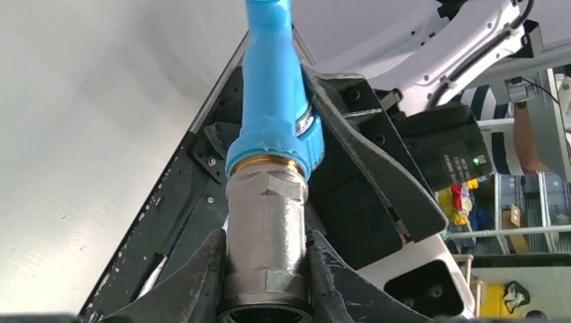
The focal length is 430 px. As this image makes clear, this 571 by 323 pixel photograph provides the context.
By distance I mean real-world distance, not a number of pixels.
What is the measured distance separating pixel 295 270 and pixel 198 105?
0.53 m

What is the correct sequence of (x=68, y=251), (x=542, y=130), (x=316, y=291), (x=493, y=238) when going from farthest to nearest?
(x=493, y=238), (x=542, y=130), (x=68, y=251), (x=316, y=291)

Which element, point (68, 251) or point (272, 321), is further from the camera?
point (68, 251)

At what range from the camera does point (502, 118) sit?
4.866 feet

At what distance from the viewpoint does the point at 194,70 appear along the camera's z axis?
622 mm

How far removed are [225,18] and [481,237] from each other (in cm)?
416.0

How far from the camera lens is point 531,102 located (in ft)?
3.43

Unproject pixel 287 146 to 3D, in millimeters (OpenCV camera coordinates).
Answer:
(1, -5, 136)

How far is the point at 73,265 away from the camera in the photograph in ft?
1.39

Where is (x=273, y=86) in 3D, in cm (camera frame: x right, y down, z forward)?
(-0.5, -2.6, 15.4)

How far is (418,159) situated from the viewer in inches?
12.71

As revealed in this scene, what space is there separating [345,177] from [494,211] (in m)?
4.45

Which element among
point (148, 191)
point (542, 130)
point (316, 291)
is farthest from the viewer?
point (542, 130)

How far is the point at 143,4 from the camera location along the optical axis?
1.848ft

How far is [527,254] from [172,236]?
435.8 cm

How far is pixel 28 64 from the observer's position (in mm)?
426

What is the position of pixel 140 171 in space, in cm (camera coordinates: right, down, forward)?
(-17.7, 1.3, 51.3)

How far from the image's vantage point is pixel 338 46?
876 millimetres

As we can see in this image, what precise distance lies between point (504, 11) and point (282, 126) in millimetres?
400

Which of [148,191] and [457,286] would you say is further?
[148,191]

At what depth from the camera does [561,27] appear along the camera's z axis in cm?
73.4

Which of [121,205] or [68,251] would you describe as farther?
[121,205]
